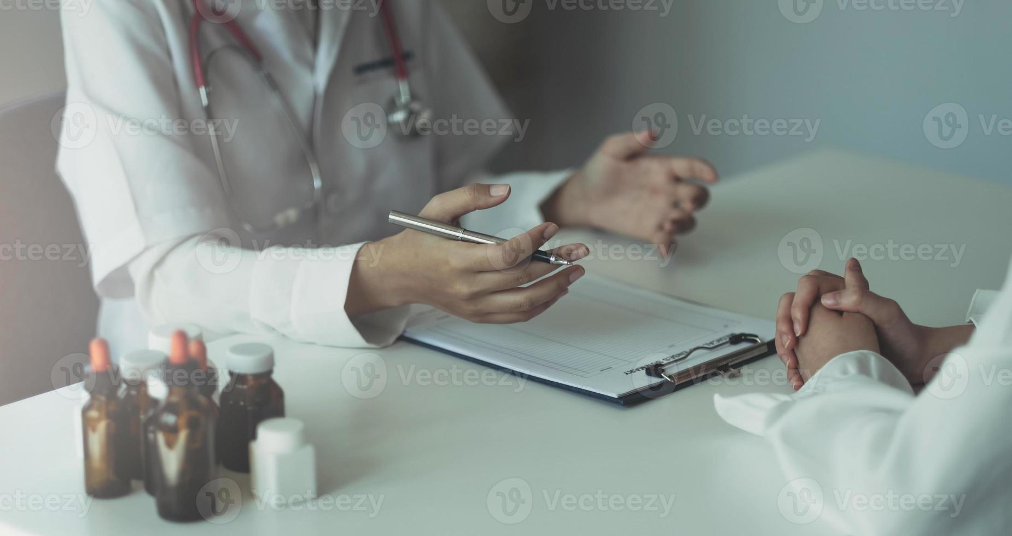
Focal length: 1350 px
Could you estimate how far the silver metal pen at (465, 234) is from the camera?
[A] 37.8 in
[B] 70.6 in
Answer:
[A] 37.8 in
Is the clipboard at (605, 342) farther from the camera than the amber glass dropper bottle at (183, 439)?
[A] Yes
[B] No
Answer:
[A] Yes
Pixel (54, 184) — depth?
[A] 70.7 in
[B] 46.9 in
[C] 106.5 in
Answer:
[B] 46.9 in
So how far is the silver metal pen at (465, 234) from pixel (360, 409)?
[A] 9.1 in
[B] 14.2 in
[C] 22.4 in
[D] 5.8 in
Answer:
[D] 5.8 in
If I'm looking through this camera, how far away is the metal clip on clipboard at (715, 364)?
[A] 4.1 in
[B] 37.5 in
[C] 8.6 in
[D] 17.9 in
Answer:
[B] 37.5 in
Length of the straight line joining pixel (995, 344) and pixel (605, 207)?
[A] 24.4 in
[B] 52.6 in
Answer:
[A] 24.4 in
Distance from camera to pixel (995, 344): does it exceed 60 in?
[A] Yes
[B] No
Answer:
[B] No
